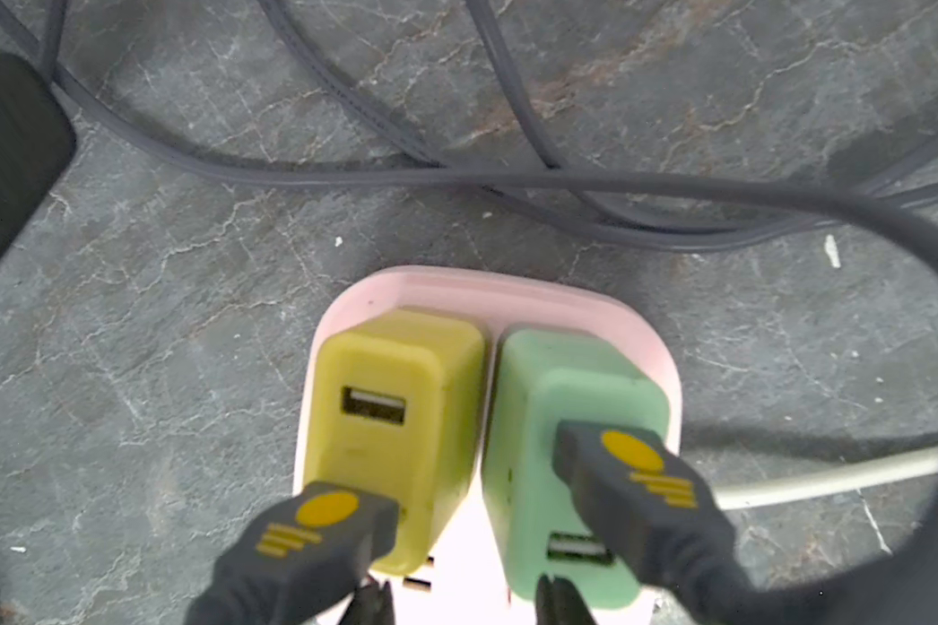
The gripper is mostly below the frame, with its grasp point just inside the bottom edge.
The yellow charger at (395,403) lies roughly 34mm from the fingertips.
The forward offset of the green charger at (534,476) from the gripper's fingertips along the gripper's pointing direction is 17mm.
Aligning the fingers with the green charger at (534,476), as seen in the wrist camera, takes a vertical move of 10mm up.
Aligning the TCP with the green charger at (534,476) requires a shift to the right.
